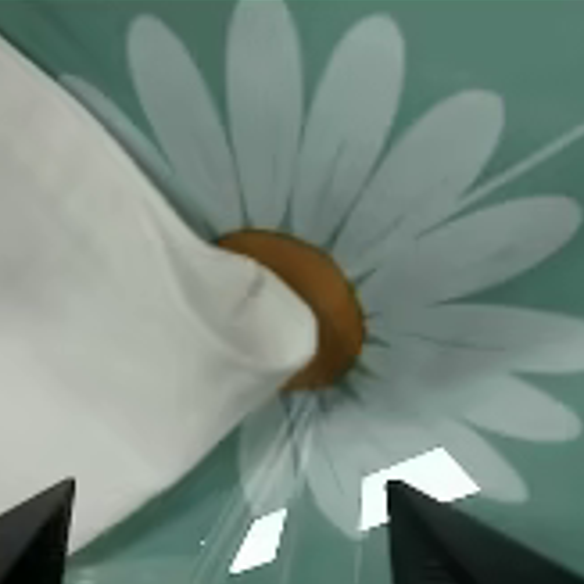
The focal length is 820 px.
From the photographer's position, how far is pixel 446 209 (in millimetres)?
160

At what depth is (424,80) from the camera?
5.80 inches

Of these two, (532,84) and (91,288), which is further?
(91,288)

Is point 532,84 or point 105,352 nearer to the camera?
point 532,84

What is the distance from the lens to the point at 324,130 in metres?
0.159

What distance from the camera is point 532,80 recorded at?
0.141 m

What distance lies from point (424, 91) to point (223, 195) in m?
0.048

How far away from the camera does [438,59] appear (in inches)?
5.69

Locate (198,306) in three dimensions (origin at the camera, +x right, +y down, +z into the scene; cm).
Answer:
(-2.2, 0.3, 19.0)

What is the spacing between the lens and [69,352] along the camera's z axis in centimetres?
21.8

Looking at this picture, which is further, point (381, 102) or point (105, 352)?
point (105, 352)

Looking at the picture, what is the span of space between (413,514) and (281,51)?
9.7 cm

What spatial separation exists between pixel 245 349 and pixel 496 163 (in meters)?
0.071

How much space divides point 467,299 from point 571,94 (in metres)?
0.045

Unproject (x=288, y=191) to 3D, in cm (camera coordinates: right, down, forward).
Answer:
(-0.1, -2.0, 16.9)

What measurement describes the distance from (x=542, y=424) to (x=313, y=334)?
0.173 ft

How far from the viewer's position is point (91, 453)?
0.239 m

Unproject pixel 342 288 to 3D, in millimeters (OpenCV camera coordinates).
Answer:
(11, -1, 178)

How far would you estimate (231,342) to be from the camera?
19.2 centimetres

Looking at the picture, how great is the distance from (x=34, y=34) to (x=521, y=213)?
0.103 m

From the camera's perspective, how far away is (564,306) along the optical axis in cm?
16.3
